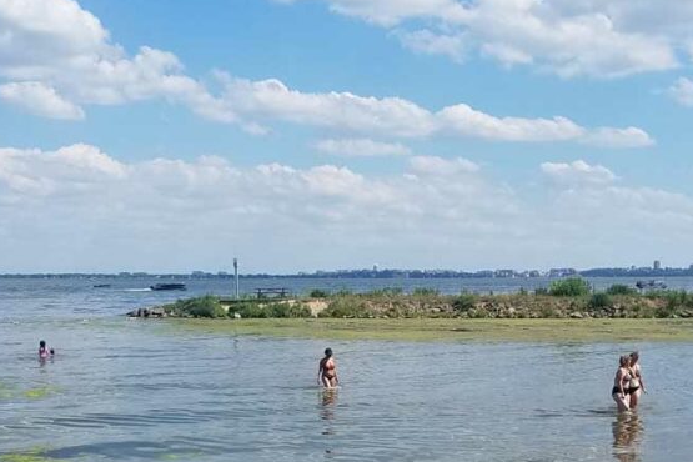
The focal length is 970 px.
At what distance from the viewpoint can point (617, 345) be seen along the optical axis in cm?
4867

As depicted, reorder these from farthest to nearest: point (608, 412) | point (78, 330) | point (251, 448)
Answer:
1. point (78, 330)
2. point (608, 412)
3. point (251, 448)

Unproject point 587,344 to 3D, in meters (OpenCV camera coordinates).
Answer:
(12.45, 5.85, 49.23)

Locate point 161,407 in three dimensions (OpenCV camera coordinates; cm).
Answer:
(-526, 508, 2828)

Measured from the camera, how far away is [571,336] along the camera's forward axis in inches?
2154

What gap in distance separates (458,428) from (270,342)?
30395 millimetres

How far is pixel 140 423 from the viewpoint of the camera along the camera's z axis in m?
25.3

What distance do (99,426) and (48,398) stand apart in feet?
21.0

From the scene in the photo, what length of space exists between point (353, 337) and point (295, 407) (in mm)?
28368

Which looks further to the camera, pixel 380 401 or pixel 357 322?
pixel 357 322

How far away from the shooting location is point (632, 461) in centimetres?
1890

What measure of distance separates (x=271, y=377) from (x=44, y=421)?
35.6ft

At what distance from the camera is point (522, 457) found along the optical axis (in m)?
19.6

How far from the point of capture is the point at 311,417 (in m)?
25.6

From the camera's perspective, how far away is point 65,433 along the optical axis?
23977mm

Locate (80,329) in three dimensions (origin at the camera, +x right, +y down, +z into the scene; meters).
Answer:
(-18.02, 6.73, 67.96)

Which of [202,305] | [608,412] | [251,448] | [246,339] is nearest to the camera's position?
[251,448]

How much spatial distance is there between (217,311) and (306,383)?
4616 centimetres

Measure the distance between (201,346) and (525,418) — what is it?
2916 cm

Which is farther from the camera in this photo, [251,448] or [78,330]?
[78,330]

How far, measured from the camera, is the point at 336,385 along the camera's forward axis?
31433mm

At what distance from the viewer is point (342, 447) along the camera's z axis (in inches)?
829

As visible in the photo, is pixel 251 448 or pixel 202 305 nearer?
pixel 251 448
